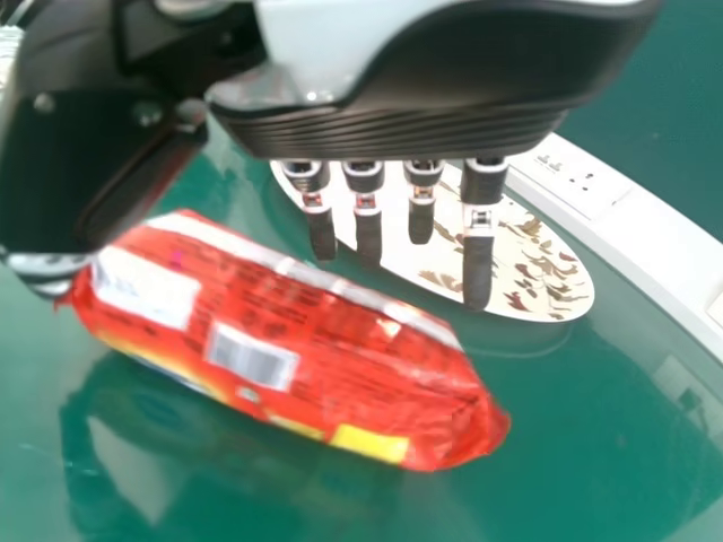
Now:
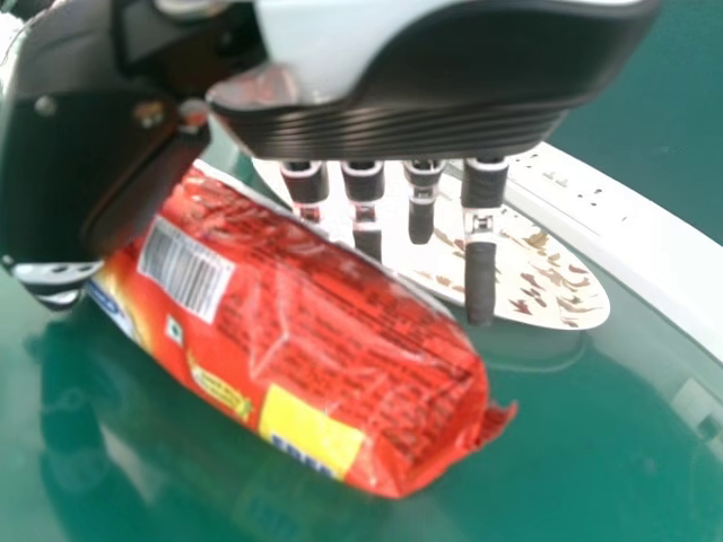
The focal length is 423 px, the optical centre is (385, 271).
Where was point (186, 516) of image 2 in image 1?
[273, 497]
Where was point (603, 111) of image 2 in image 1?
[593, 96]
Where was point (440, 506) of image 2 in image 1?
[454, 475]
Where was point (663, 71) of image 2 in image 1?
[651, 58]
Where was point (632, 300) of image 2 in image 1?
[618, 281]
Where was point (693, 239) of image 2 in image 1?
[678, 221]
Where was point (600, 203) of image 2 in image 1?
[591, 188]
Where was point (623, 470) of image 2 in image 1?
[601, 442]
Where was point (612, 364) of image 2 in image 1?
[597, 346]
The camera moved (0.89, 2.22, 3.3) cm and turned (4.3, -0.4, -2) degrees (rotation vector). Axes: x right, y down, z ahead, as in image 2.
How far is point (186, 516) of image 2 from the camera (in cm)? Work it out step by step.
Same point in image 1: (273, 497)
Lens distortion: too large to triangulate
Depth ≈ 8.3 cm
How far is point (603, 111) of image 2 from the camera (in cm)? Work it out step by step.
Same point in image 1: (593, 96)
Lens distortion: too large to triangulate
Depth ≈ 52.7 cm
